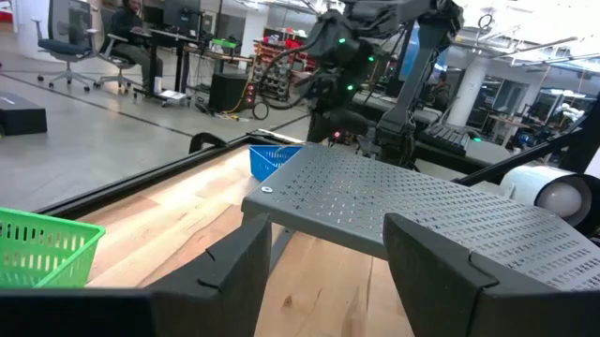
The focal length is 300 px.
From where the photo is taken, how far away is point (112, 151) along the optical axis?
2560 mm

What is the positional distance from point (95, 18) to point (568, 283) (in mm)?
4735

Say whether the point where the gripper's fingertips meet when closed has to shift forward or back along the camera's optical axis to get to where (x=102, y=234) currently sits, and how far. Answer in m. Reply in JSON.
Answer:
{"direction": "forward", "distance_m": 0.157}

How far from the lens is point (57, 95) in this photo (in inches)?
139.65

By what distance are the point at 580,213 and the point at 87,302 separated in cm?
64.5

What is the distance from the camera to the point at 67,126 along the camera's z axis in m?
2.816

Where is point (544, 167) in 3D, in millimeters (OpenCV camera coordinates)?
(434, -7, 539)

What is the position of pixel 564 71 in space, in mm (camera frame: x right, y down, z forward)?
(3113, -1185, 3566)

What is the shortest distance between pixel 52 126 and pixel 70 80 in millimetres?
1664

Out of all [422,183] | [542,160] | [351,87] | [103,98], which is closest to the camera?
[422,183]

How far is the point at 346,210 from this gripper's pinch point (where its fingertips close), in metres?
0.135

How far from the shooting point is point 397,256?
0.096 m

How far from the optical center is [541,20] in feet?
11.284

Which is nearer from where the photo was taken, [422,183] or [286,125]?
[422,183]

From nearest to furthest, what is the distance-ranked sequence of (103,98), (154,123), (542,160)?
(542,160), (154,123), (103,98)

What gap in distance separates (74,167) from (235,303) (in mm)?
2677

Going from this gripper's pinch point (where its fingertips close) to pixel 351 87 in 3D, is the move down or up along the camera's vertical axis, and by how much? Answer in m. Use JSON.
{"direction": "up", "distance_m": 0.165}

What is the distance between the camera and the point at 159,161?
258.7 cm

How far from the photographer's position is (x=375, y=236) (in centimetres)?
21.5

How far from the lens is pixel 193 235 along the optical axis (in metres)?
0.390

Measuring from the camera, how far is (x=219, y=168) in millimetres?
609

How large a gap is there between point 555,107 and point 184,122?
4568 mm

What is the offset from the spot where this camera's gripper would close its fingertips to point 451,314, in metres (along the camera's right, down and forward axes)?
(0.024, 0.014, -0.041)

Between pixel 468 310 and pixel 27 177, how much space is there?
2.612m

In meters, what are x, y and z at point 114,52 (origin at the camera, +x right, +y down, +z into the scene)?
(-2.301, -1.452, 3.681)

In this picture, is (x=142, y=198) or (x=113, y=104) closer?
(x=142, y=198)

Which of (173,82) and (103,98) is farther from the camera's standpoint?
(173,82)
